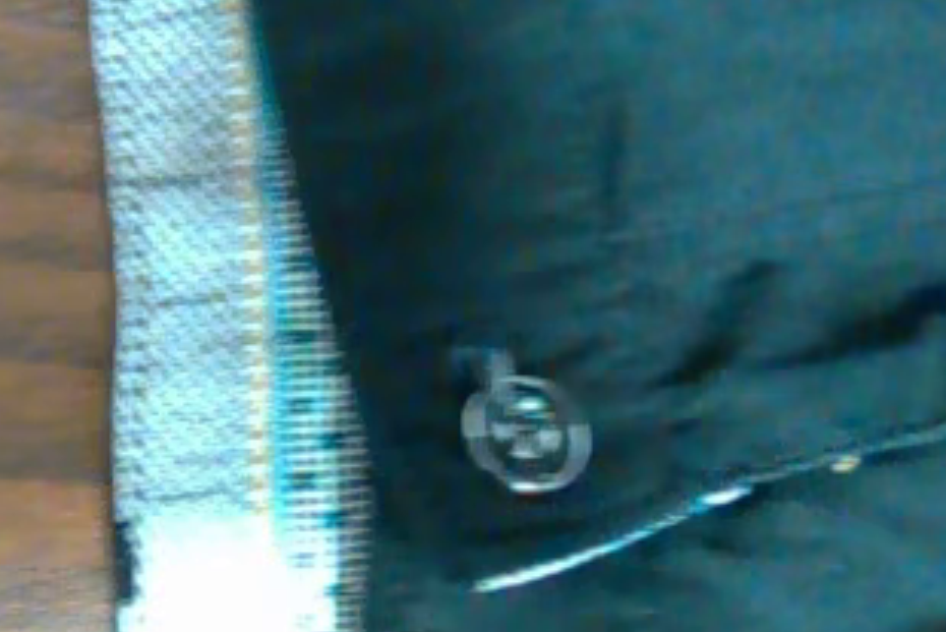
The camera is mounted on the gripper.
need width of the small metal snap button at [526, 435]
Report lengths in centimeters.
1.8

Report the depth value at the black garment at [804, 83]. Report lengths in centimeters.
14.4

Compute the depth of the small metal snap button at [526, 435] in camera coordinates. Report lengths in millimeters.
132

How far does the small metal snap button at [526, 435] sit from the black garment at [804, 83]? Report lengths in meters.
0.067

